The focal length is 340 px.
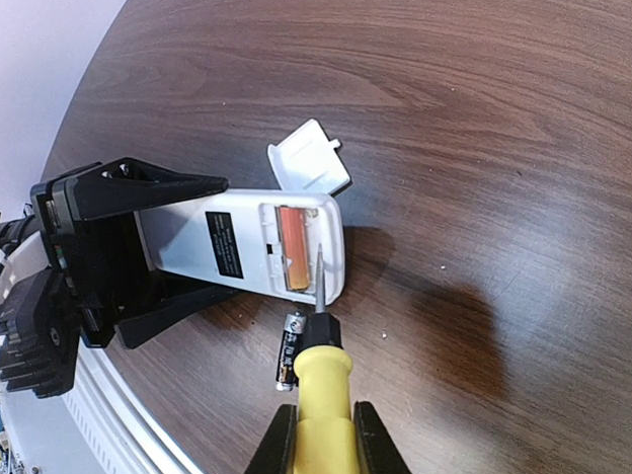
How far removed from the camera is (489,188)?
0.478 feet

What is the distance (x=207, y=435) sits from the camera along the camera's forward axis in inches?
7.84

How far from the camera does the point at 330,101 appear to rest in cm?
19.8

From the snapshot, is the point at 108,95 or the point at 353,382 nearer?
the point at 353,382

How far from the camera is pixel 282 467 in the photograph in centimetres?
6.0

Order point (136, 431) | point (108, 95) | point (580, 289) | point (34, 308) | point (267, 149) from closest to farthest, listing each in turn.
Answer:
point (34, 308)
point (580, 289)
point (267, 149)
point (136, 431)
point (108, 95)

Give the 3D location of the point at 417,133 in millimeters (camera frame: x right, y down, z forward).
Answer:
(53, -54, 168)

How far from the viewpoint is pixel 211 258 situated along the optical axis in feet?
0.59

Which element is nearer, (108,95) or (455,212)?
(455,212)

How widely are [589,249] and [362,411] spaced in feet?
0.40

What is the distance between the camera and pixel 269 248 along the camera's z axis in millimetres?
162

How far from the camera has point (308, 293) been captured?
168 millimetres

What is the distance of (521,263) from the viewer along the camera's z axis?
133 millimetres

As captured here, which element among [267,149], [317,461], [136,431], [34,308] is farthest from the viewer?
[136,431]

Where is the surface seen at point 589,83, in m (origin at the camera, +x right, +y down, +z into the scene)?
(0.140, -0.079, 0.125)

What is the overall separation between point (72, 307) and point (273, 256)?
9.9 centimetres

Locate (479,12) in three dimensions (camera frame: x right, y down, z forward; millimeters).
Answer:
(98, -135, 160)

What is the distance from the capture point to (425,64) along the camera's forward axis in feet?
0.56

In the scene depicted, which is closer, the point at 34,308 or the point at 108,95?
the point at 34,308

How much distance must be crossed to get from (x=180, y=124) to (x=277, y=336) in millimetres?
199

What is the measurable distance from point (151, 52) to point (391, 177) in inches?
13.95

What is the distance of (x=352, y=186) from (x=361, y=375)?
0.319 feet
